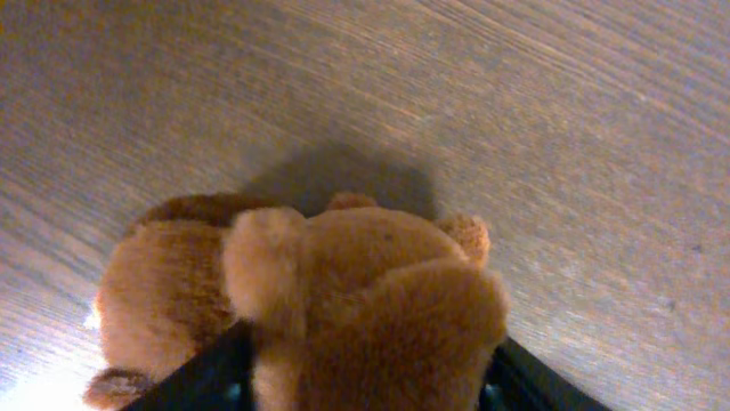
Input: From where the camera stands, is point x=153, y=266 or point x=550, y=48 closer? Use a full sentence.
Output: When point x=153, y=266 and point x=550, y=48 are compared by distance to the camera, the closer is point x=153, y=266.
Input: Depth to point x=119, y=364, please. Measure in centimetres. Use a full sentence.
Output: The distance from the camera to point x=119, y=364 is 9.0 cm.
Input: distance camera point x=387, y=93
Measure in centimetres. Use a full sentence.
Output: Relative to the camera, point x=387, y=93 sits at a depth of 16.0 cm.
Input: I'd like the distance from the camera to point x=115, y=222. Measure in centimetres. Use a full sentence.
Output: Along the camera's viewing axis, point x=115, y=222 is 14.8 cm out.
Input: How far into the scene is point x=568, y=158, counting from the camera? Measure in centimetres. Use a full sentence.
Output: The distance between the camera and point x=568, y=158 comes out to 16.3 cm.
